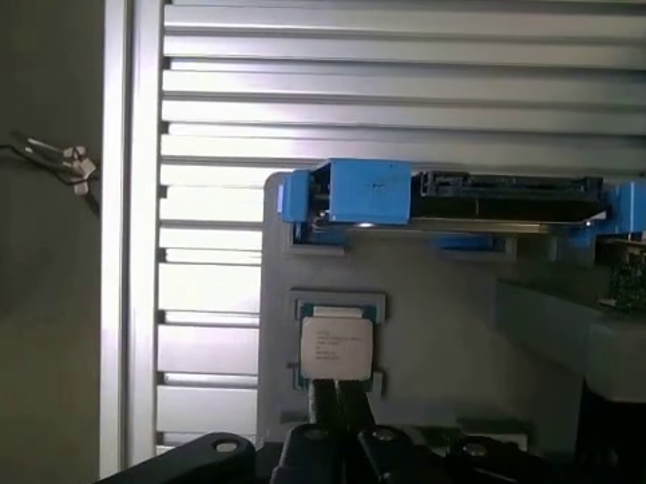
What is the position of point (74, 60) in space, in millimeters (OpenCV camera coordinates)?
(-530, -386, 1090)

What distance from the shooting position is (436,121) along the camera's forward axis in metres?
0.331

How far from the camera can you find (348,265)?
323 millimetres

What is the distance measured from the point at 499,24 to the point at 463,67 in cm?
3.4

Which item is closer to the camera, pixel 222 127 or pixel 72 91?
pixel 222 127

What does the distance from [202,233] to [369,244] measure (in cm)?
10.5

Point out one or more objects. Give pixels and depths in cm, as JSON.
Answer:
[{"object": "grey holder", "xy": [439, 325], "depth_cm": 32.7}]

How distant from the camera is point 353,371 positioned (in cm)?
31.3

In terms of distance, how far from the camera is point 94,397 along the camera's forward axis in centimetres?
113.0

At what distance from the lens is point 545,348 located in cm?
25.7

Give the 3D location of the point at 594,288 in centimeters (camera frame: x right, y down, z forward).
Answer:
(16.0, 2.7, 31.9)

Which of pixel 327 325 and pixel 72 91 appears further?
pixel 72 91

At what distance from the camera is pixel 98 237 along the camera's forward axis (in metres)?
1.113

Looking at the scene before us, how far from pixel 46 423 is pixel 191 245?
1048 mm

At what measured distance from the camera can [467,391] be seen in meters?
0.329

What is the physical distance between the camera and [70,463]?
1138mm

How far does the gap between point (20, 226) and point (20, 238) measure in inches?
1.04
